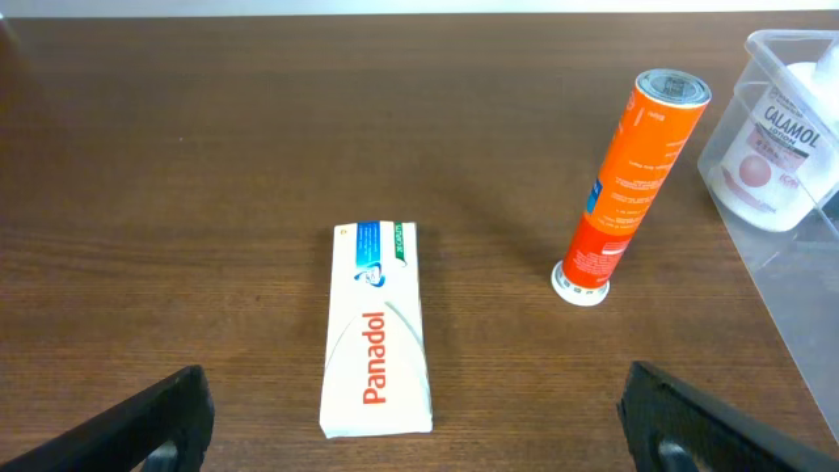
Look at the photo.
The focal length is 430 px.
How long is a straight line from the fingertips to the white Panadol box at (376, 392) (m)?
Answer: 0.112 metres.
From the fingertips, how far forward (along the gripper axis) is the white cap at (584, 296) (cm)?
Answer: 14.5 centimetres.
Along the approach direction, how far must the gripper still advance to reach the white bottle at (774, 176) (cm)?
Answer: 18.6 centimetres.
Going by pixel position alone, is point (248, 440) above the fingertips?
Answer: No.
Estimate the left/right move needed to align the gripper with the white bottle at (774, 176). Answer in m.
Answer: Right: 0.224 metres.
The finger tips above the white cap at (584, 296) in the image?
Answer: No.
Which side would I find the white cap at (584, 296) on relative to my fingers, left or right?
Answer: Right.
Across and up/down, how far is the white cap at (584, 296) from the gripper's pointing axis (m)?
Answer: Right: 0.099 metres, down: 0.074 metres.
